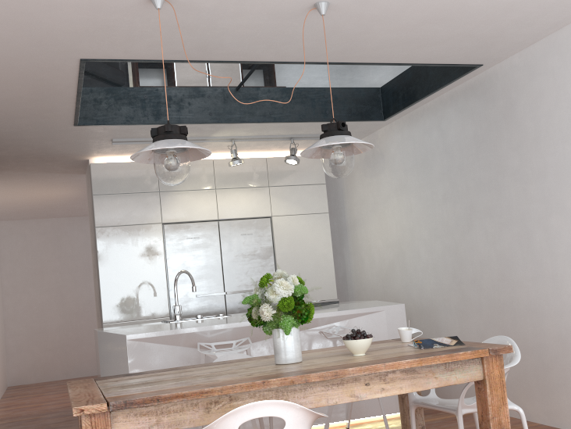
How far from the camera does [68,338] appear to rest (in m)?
10.7

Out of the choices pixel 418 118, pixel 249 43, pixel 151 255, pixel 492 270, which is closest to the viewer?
pixel 249 43

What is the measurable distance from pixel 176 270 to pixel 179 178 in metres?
3.73

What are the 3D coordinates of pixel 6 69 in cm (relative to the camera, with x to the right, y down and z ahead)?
(-163, -84, 408)

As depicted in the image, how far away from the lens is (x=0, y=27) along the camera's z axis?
3479mm

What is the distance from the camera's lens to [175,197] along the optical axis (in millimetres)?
6851

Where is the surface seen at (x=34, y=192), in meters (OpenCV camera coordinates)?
(-3.02, -0.26, 8.36)

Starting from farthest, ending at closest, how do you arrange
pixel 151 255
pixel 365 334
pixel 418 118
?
pixel 151 255
pixel 418 118
pixel 365 334

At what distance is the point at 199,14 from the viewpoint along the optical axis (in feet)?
11.7

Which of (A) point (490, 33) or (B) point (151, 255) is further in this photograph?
(B) point (151, 255)

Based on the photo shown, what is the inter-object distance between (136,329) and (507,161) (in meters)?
2.90

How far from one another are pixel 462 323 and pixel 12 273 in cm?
754

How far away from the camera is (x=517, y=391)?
4.87 m

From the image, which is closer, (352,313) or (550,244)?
(550,244)

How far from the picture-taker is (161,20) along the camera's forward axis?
3.59 meters

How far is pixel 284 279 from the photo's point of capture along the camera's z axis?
3242mm

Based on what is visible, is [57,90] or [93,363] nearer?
[57,90]

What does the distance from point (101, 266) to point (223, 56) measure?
306 cm

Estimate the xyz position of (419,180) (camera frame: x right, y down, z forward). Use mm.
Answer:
(1163, -297, 6023)

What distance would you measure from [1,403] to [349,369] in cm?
697

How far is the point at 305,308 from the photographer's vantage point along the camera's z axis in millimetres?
3237

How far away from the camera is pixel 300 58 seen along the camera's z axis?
4.38 m

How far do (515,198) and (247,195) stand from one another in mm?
3027
